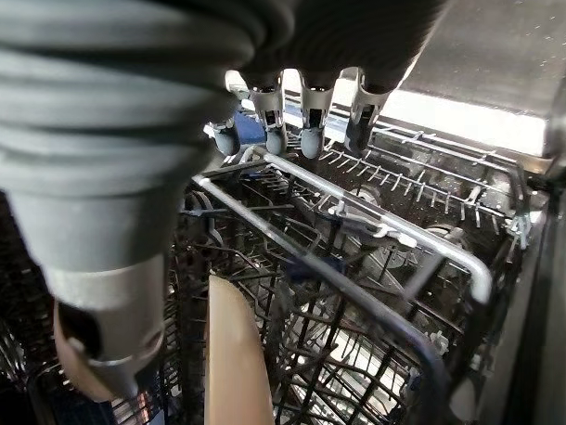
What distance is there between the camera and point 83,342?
0.211 feet

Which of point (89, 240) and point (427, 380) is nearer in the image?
point (89, 240)

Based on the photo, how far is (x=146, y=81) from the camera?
0.152 ft

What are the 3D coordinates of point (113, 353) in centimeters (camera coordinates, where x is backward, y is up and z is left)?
(-6.6, -3.3, 3.9)

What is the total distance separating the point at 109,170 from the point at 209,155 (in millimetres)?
19

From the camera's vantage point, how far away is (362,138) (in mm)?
165

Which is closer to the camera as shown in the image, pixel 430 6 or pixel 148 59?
pixel 148 59

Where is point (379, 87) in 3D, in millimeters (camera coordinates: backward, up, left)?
(-116, 47, -36)

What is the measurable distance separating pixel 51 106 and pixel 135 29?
1.8 centimetres

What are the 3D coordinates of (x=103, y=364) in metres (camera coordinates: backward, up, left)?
(-0.067, -0.036, 0.042)

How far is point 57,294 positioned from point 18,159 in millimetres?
29

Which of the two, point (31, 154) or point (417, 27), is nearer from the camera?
point (31, 154)

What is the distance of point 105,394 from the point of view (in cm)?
7.2

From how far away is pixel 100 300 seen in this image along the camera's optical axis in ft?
0.195

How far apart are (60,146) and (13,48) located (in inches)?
0.61

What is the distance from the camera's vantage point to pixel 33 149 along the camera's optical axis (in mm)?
49

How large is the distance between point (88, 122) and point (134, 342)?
50mm

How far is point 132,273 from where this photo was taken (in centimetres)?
5.9

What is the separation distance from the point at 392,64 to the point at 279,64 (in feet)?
0.109

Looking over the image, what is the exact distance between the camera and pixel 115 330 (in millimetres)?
64

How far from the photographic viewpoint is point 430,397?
7.7cm
